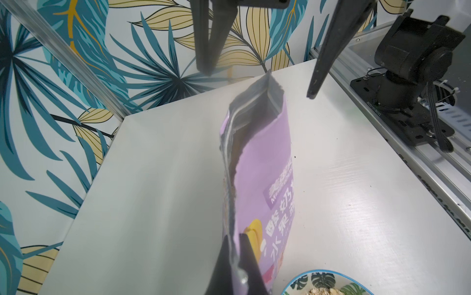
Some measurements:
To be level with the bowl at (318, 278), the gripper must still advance 4 centimeters.
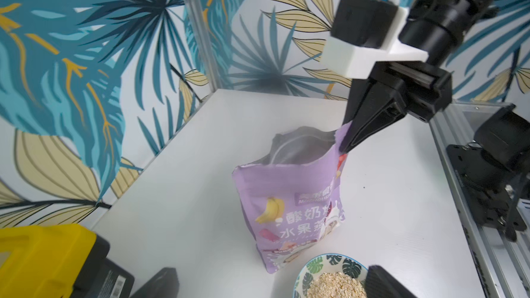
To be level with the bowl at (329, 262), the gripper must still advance 14 centimeters.
